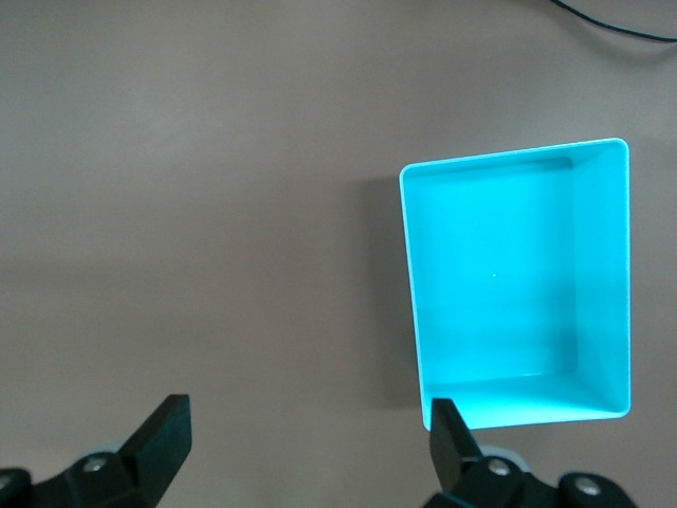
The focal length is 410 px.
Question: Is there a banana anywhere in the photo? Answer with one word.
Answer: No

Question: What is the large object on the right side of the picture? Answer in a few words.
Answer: An empty plastic bin

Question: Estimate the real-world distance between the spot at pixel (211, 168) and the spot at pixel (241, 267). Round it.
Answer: Approximately 14 cm.

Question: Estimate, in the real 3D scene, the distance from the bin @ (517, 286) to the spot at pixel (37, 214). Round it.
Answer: Approximately 68 cm.

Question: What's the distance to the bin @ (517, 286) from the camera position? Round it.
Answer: Approximately 56 cm.

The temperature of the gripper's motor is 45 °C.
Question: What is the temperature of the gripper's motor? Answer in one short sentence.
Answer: The gripper's motor is at 45 °C.

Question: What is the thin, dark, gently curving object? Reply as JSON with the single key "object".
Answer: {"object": "cable"}

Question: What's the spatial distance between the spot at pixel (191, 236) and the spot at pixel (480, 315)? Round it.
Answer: Approximately 42 cm.

